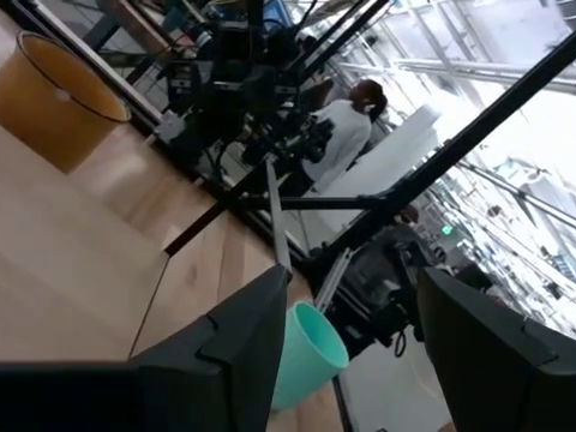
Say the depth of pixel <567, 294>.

Its depth is about 151.2 inches.

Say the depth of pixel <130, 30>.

Its depth is about 65.3 inches.

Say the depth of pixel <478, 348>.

Its depth is about 2.7 inches.

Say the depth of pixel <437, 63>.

Its depth is about 169.0 inches.

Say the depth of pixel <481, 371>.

Its depth is about 2.7 inches.

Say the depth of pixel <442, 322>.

Its depth is about 3.3 inches.

